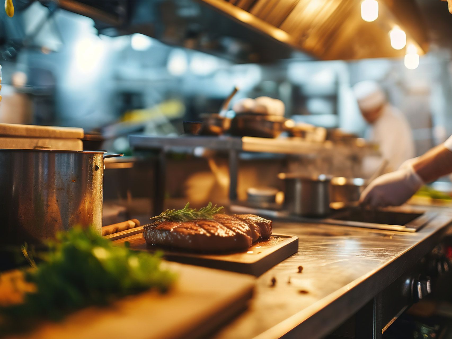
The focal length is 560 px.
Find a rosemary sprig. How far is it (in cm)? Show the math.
Location: (189, 213)
Edges: (150, 218), (224, 207)
Size in pixels = sqrt((224 - 150)^2 + (218 - 207)^2) = 75 px
Physical size ≈ 13.3 cm
Distance = focal length * physical size / size in pixels = 560 * 13.3 / 75 = 99.3 cm
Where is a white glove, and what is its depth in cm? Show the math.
Location: (392, 188)
Edges: (360, 201), (419, 177)
Size in pixels = sqrt((419 - 360)^2 + (201 - 177)^2) = 64 px
Physical size ≈ 15.7 cm
Distance = focal length * physical size / size in pixels = 560 * 15.7 / 64 = 137.4 cm
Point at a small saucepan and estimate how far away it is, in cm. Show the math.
Location: (306, 194)
Edges: (278, 176), (329, 203)
Size in pixels = sqrt((329 - 278)^2 + (203 - 176)^2) = 58 px
Physical size ≈ 14.7 cm
Distance = focal length * physical size / size in pixels = 560 * 14.7 / 58 = 141.9 cm
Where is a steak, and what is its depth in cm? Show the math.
Location: (209, 233)
Edges: (144, 236), (271, 230)
Size in pixels = sqrt((271 - 144)^2 + (236 - 230)^2) = 127 px
Physical size ≈ 20.7 cm
Distance = focal length * physical size / size in pixels = 560 * 20.7 / 127 = 91.3 cm
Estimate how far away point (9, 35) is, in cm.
147.6
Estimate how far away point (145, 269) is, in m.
0.70
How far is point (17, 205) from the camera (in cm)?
86.8
